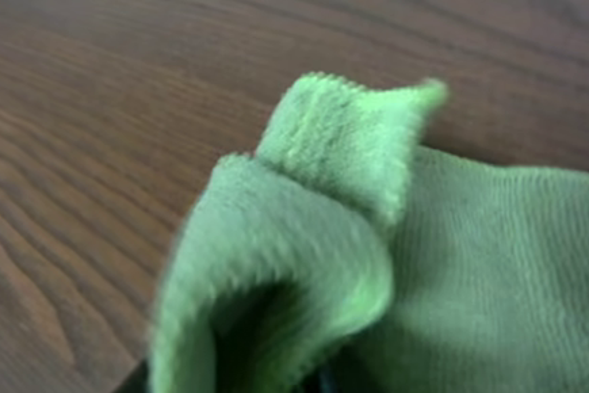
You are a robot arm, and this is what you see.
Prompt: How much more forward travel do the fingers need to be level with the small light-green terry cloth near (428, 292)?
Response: Only counting the approach direction, the small light-green terry cloth near (428, 292) is forward of the fingertip plane by 4.1 centimeters.

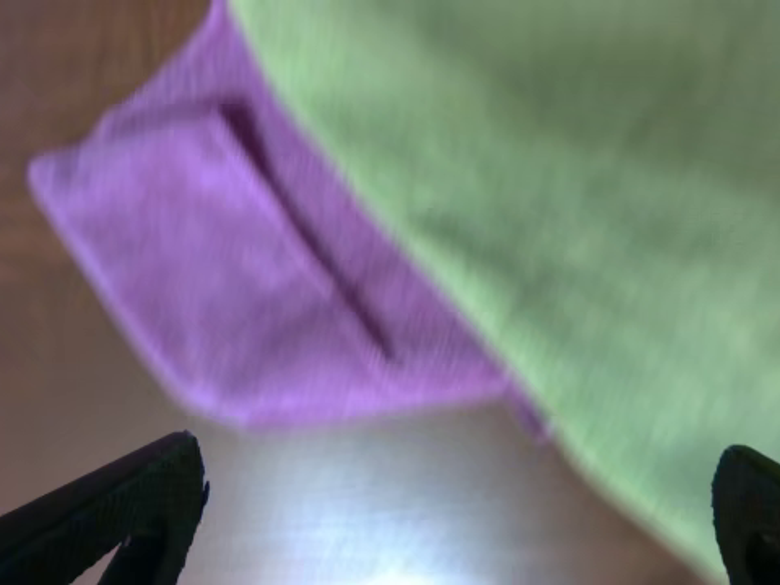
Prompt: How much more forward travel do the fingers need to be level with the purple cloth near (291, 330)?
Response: Only counting the approach direction, the purple cloth near (291, 330) is forward of the fingertip plane by 12.3 centimeters.

